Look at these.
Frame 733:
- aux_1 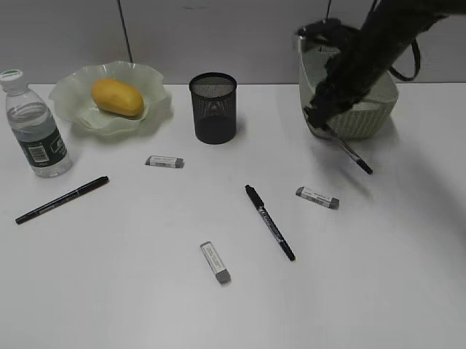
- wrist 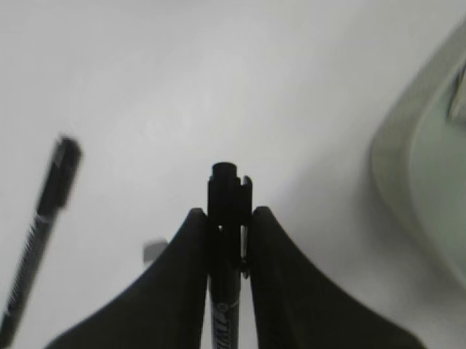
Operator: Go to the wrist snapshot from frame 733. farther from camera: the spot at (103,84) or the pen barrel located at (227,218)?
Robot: the spot at (103,84)
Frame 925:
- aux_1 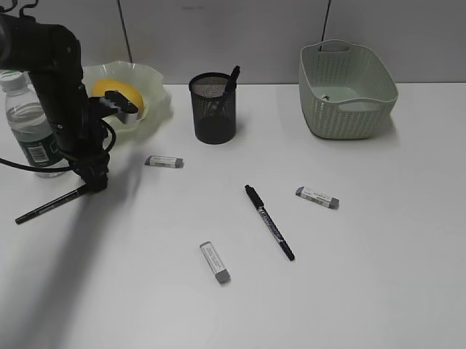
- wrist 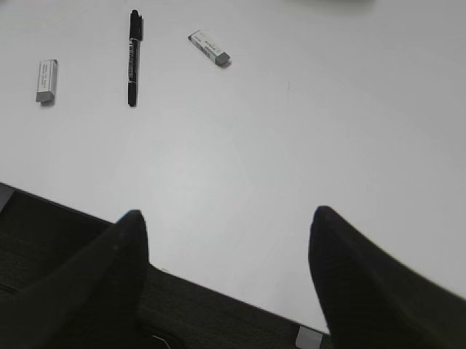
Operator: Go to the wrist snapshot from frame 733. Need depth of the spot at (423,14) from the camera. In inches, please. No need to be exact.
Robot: 9 inches
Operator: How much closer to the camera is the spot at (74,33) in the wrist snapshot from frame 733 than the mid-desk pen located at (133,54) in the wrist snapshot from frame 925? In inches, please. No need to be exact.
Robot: 7 inches
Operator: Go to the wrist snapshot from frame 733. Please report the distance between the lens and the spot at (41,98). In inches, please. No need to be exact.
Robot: 10 inches
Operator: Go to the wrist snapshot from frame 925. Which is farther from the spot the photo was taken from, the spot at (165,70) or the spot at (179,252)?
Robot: the spot at (165,70)
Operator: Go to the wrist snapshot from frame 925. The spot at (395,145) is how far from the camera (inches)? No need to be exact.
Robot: 15 inches
